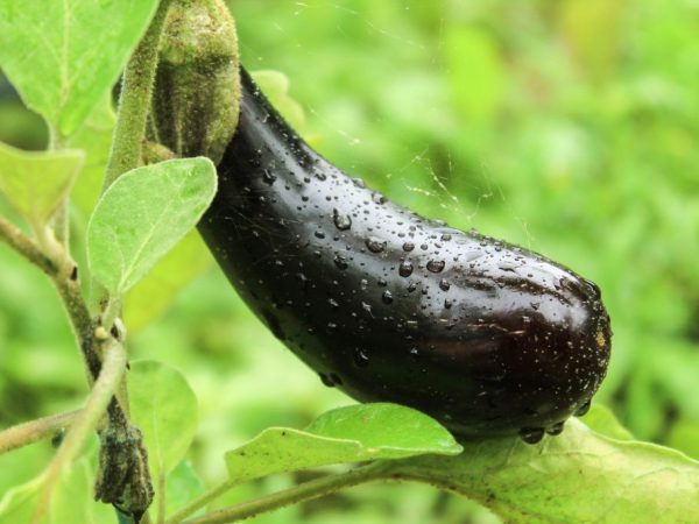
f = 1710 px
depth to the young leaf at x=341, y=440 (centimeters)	50.7
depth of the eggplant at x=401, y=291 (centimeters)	55.0
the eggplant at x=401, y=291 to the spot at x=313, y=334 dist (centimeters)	3.3
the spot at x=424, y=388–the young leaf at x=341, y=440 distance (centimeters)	5.3
